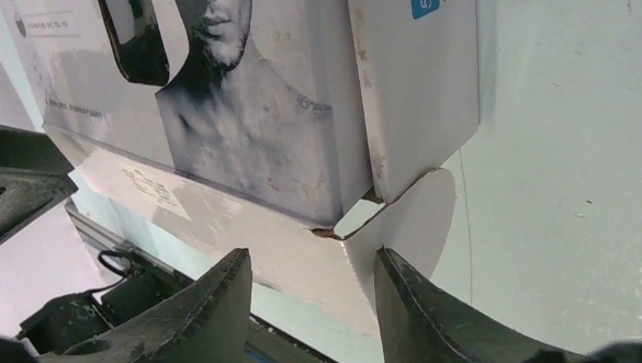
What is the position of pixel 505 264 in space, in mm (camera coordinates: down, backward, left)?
(36, -205, -80)

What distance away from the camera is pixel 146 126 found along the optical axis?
198 mm

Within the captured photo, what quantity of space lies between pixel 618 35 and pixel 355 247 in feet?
0.32

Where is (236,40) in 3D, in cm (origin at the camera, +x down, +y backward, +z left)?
(-4.0, -13.5, 2.4)

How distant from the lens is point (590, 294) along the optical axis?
0.18 metres

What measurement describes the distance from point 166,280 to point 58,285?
38.3cm

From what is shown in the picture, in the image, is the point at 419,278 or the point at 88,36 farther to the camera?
the point at 88,36

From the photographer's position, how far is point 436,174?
16.1 cm

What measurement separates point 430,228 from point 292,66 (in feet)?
0.27

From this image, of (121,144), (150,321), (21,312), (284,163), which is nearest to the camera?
(150,321)

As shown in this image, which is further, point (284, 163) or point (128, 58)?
point (128, 58)

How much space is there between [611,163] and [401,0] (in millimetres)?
90

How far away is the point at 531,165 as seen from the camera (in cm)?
17.5

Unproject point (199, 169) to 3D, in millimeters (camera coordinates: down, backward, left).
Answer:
(-5, -181, 47)

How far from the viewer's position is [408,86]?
0.14 m

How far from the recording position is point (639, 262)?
0.16m

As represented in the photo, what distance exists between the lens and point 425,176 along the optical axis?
155mm

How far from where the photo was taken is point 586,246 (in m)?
0.17

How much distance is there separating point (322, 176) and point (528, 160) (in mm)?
88

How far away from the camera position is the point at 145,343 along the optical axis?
0.07 metres

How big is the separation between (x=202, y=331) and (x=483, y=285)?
0.560 feet

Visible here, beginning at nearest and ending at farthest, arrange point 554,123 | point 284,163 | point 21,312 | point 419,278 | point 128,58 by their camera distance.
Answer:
point 419,278, point 284,163, point 554,123, point 128,58, point 21,312

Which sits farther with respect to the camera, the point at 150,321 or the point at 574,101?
the point at 574,101
